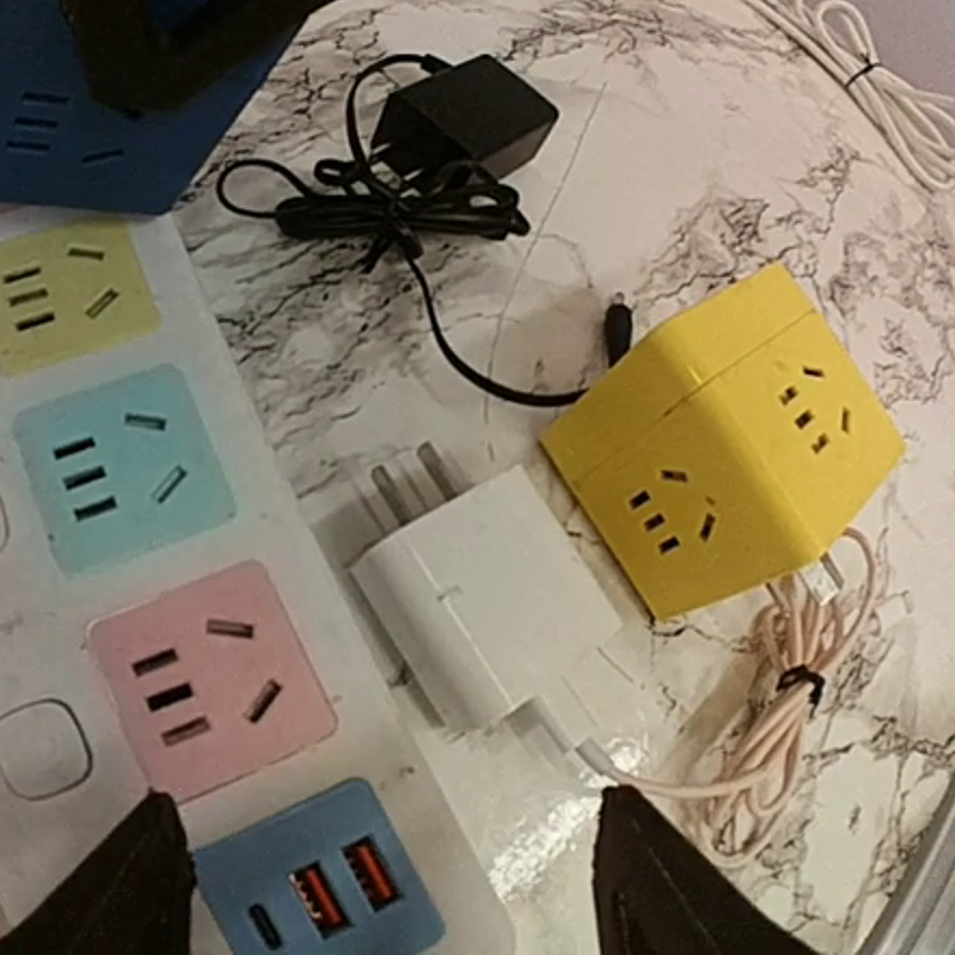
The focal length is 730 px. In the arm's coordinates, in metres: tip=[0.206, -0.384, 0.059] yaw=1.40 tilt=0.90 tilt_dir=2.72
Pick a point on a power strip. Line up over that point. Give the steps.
Power strip: at (120, 607)
Going straight down, the gripper lands at: (355, 820)
Error right in the image ≈ -0.040 m
Error up in the image ≈ 0.035 m
Image right, in the arm's axes = (cos(yaw), sin(yaw)) = (cos(1.40), sin(1.40)) = (0.170, 0.985)
Image up, in the arm's axes = (-sin(yaw), cos(yaw)) = (-0.985, 0.170)
Move = error right × image right + error up × image up = -0.040 × (0.170, 0.985) + 0.035 × (-0.985, 0.170) = (-0.041, -0.033) m
Goal = tip + move = (0.206, -0.384) + (-0.041, -0.033) = (0.165, -0.417) m
Distance to move = √((-0.041)² + (-0.033)²) = 0.053 m
Lined up before moving (within 0.02 m)? 0.053 ≥ 0.02, so no
